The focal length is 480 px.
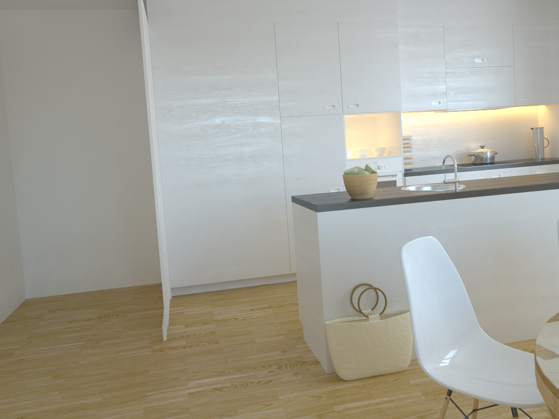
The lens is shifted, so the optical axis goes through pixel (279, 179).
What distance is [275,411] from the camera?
2.35 m

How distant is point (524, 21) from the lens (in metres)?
5.10

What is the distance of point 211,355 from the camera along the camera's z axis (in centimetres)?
304

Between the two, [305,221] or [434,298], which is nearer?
[434,298]

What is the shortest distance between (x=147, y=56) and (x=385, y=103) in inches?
88.9

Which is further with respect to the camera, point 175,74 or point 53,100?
point 53,100

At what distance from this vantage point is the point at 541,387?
3.69 feet

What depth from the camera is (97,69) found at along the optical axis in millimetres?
4626

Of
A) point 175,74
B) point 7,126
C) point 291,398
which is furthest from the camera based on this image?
point 7,126

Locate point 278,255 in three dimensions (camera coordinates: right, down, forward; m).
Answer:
(-0.01, 0.71, 4.47)

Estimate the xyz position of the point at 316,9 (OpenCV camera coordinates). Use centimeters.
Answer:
(34, -156, 442)

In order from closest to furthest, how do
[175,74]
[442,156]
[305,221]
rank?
[305,221], [175,74], [442,156]

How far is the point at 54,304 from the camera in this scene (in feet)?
14.3

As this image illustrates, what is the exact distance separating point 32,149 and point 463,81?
431cm

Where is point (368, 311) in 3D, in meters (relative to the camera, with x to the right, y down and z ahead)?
(0.50, 0.74, 2.71)

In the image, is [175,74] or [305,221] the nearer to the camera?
[305,221]

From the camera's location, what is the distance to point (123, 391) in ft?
8.71

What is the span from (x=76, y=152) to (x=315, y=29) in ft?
8.34

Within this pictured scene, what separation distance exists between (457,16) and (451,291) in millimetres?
3888

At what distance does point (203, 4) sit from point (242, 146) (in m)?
1.28

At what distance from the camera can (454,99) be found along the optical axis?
16.3ft

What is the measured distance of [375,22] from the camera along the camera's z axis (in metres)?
4.55

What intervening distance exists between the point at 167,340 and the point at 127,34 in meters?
2.93
